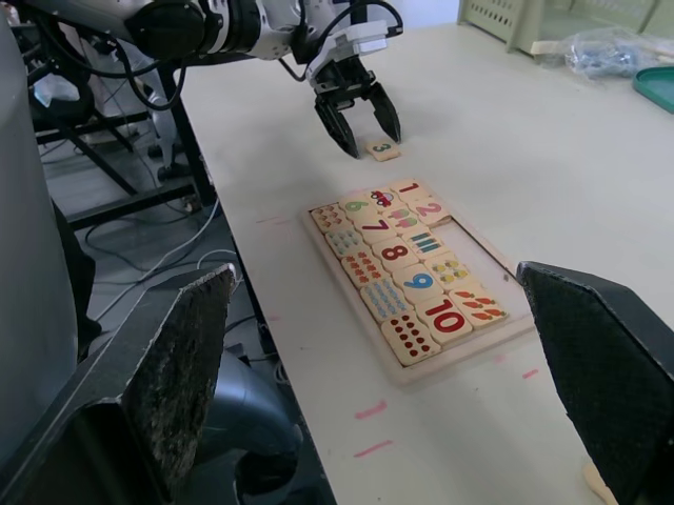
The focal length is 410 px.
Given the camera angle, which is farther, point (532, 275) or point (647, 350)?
point (532, 275)

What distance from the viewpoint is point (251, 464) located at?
573 mm

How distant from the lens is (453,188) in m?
0.40

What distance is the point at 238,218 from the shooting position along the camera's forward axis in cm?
39.0

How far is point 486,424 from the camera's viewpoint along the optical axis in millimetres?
226

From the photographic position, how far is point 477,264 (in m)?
0.32

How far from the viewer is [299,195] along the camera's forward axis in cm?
41.1

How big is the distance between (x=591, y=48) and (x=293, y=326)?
2.019ft

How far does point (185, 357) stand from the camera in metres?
0.07

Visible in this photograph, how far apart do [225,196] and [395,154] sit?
0.614 ft

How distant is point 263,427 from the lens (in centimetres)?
52.1

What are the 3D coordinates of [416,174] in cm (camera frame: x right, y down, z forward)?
(8.2, -8.1, 42.3)

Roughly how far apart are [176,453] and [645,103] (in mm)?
650

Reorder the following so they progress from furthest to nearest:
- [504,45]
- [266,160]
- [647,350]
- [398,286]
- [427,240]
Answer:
[504,45] → [266,160] → [427,240] → [398,286] → [647,350]

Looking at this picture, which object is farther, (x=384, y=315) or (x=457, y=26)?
(x=457, y=26)

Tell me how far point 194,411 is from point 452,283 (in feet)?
0.82

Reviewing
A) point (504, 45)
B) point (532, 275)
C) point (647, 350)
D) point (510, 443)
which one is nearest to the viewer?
point (647, 350)

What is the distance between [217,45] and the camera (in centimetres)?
37.7

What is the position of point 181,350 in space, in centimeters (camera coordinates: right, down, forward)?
(-2.7, 1.7, 7.2)

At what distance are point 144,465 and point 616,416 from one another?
7.5cm

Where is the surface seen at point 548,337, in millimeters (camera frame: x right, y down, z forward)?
(46, 18, 88)

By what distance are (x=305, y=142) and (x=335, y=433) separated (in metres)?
0.35

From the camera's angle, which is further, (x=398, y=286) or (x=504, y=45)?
(x=504, y=45)
